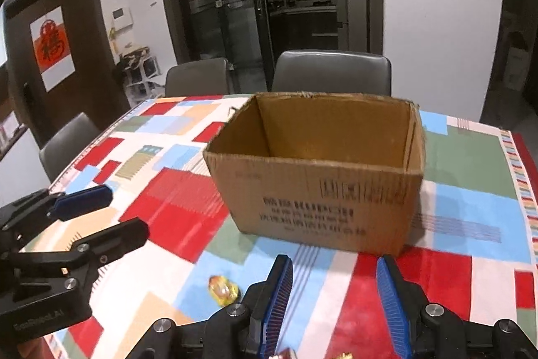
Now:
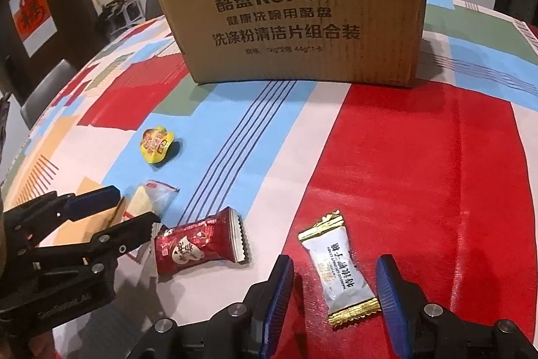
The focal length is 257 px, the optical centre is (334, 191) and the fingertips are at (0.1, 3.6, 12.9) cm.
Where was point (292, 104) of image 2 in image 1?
[319, 271]
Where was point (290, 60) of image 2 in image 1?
[316, 237]
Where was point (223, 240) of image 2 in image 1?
out of view
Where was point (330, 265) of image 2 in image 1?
out of view
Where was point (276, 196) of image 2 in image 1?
[313, 339]
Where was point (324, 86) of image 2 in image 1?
[340, 256]
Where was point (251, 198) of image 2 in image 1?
[299, 339]
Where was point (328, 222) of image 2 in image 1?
[344, 357]
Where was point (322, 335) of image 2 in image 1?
out of view
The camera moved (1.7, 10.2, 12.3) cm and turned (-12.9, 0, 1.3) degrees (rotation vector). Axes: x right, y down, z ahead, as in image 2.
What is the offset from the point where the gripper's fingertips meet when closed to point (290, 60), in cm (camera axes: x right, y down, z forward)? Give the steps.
In image 1: (316, 237)
Lens distortion: too large to triangulate
Depth by eye ≈ 20.3 cm
Right of the camera ≈ -3.9 cm
Down from the camera ≈ -11.6 cm
From the fingertips = (right, down, depth) − fingertips = (-3.9, -11.6, 20.3) − (0.1, 3.6, 12.9) = (-4.0, -15.2, 7.4) cm
Would closing now pinch that exact spot? no
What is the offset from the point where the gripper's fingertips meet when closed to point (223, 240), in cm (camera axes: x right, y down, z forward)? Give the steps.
In image 1: out of view, so can't triangulate
Depth by eye ≈ 13.2 cm
Right of the camera ≈ -6.2 cm
Down from the camera ≈ 2.7 cm
From the fingertips = (right, down, depth) − fingertips = (-6.2, 2.7, 13.2) − (0.1, 3.6, 12.9) = (-6.3, -0.9, 0.3) cm
Would closing now pinch that exact spot? no
